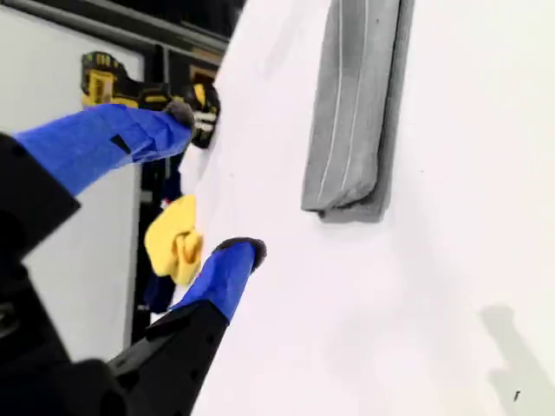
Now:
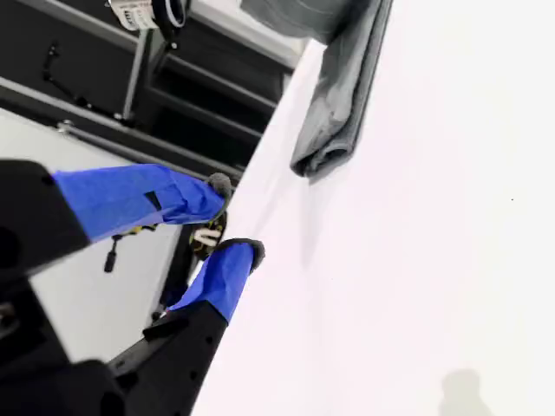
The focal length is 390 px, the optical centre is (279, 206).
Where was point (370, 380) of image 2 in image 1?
[505, 261]
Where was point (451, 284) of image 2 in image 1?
out of view
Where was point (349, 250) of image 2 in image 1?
[448, 132]
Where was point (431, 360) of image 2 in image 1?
out of view
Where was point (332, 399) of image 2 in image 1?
[449, 278]
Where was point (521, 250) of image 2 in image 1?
out of view
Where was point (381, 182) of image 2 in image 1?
[490, 50]
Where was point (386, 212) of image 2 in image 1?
[504, 87]
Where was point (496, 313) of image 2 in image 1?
out of view
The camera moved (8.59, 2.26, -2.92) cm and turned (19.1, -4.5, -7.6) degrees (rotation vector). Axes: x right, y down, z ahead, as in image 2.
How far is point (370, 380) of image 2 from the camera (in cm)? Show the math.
In image 1: (505, 261)
Lens distortion: small
Without the rotation = (505, 261) rotated by (-19.1, 4.5, 7.6) degrees = (561, 453)
Disparity in x = 561 - 370 = 191 px
Pixels from centre = 561 - 279 = 282 px
Depth = (focal length * move right - pixels from centre * move ahead) / disparity = (390 * 8.59 - 282 * (-2.92)) / 191 = (3350.1 - (-823.44)) / 191 = 4173.54 / 191 = 21.9 cm
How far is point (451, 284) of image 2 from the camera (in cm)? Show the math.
In image 1: out of view, so can't triangulate
Depth by eye: about 18.8 cm
